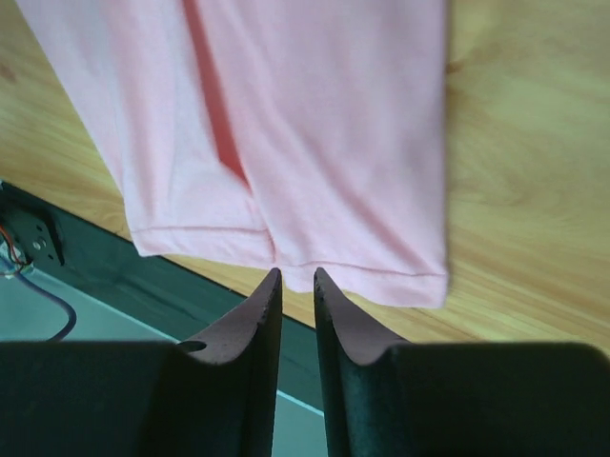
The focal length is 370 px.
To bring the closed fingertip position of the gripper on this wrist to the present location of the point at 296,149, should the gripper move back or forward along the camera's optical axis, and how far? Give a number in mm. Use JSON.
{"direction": "forward", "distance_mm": 42}

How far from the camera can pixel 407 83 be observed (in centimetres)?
15.1

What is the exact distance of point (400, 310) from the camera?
0.238 m

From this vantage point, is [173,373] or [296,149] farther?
[296,149]

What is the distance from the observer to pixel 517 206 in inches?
6.56

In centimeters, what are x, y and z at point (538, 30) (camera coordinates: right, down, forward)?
(8.2, -6.8, 12.5)

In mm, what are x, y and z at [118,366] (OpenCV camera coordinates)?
(-16, 12, 33)

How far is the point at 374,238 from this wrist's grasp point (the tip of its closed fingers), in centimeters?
7.4

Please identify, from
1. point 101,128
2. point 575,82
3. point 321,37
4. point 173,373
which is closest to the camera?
point 173,373

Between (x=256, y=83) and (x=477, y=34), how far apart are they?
96mm

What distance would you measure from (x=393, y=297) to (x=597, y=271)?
9.9 centimetres

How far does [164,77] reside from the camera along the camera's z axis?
0.192 m

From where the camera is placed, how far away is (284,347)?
0.313 metres

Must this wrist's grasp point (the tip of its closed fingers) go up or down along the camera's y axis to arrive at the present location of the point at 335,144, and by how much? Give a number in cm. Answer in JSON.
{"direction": "up", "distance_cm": 6.1}

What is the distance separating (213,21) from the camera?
0.165 metres

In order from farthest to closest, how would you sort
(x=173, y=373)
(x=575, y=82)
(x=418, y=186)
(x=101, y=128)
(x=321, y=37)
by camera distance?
(x=101, y=128) → (x=418, y=186) → (x=321, y=37) → (x=575, y=82) → (x=173, y=373)

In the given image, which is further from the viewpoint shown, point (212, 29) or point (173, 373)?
point (212, 29)

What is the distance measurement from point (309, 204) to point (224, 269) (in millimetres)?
106

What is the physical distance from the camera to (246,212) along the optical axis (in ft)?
0.740

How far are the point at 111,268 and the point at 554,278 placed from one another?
0.338m

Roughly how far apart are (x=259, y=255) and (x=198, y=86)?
4.31 inches

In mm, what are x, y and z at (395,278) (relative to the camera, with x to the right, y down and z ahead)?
(54, 30, 211)

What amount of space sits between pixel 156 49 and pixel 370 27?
0.107 metres

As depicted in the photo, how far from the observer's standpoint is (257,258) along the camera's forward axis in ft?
0.804

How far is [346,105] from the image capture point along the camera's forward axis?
0.167 metres

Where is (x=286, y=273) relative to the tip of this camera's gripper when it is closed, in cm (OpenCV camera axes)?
(-0.8, 1.0, 9.1)

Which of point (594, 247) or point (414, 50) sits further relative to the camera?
point (594, 247)
